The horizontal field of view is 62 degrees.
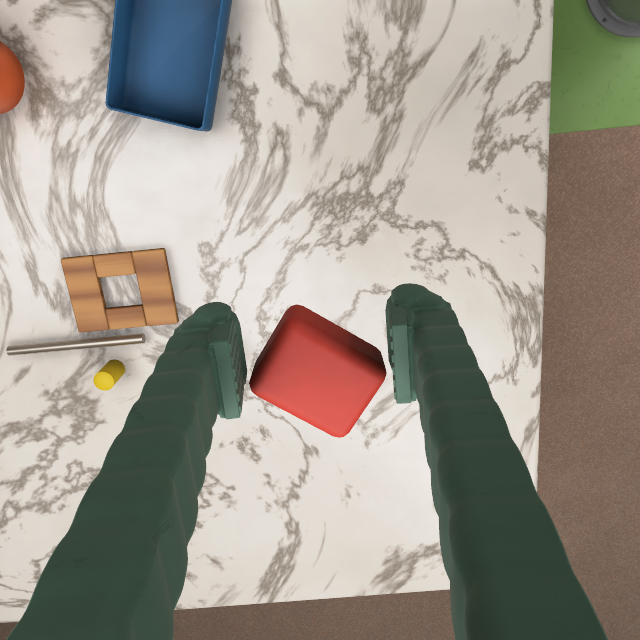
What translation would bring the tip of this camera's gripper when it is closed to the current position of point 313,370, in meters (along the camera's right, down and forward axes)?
(-0.001, 0.012, -0.012)

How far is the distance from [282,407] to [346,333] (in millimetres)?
43

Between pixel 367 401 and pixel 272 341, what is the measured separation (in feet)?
0.156

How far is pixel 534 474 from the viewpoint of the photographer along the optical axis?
3.084 ft

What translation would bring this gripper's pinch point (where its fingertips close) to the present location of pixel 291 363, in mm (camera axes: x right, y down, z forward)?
(-10, 9, -13)

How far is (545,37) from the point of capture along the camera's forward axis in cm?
72.3

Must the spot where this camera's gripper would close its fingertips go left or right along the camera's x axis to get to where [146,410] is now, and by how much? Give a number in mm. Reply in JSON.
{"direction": "left", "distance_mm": 46}

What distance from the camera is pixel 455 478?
107 mm

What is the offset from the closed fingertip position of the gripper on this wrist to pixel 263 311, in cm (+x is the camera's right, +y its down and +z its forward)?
(-8.7, -2.3, 61.3)

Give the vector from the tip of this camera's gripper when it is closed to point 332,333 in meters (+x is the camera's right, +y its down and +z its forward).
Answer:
(0.007, -0.004, -0.009)

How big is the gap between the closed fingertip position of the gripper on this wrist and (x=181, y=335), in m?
0.057

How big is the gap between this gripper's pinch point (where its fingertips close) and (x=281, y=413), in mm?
689

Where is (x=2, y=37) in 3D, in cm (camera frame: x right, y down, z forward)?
(-43.1, -38.4, 72.5)

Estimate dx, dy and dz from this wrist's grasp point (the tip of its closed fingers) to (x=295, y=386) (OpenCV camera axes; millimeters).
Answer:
(-8, 18, -10)

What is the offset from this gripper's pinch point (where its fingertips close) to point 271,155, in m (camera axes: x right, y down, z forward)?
(-0.068, -0.247, 0.539)

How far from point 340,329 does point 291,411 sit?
4.2cm

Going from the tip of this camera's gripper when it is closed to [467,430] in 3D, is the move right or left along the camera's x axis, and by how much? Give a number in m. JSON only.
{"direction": "right", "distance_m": 0.036}

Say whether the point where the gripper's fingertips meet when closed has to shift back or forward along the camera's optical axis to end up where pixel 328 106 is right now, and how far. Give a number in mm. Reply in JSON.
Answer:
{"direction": "forward", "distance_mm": 518}

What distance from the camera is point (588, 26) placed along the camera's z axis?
0.954 meters

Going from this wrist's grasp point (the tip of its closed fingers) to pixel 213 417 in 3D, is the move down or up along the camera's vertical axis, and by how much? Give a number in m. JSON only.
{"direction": "down", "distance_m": 0.025}
